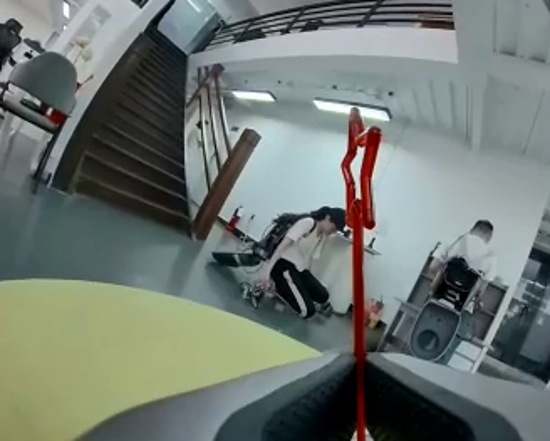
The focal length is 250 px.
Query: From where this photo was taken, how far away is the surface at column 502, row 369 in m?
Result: 2.51 metres or so.
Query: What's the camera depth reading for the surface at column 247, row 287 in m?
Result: I'd say 1.78 metres.
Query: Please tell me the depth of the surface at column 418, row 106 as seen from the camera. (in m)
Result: It's roughly 2.47 metres from the lens.
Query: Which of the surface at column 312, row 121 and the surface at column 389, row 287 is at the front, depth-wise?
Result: Going with the surface at column 389, row 287.
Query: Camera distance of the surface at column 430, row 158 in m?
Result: Looks like 2.53 metres.
